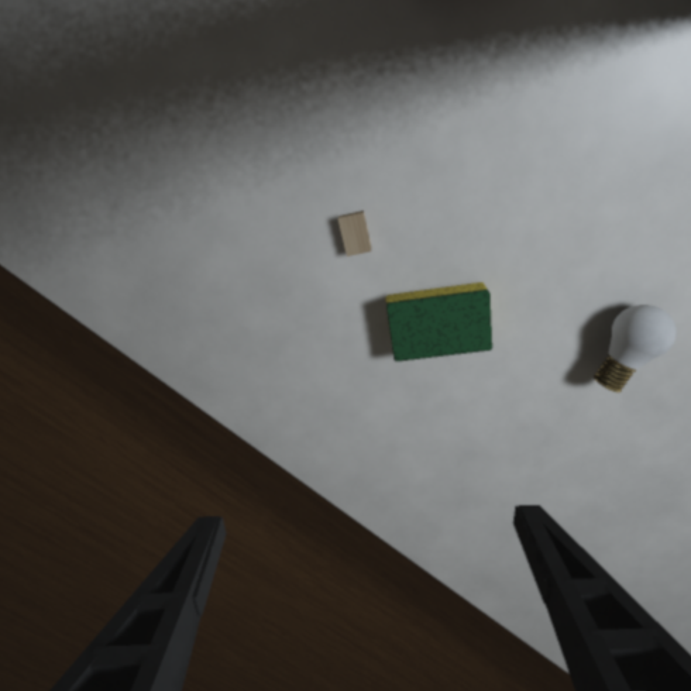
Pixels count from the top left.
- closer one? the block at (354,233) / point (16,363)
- the block at (354,233)
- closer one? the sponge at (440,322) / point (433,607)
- the sponge at (440,322)
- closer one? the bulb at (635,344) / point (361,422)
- the bulb at (635,344)
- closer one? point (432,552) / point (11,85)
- point (11,85)
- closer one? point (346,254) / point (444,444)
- point (346,254)
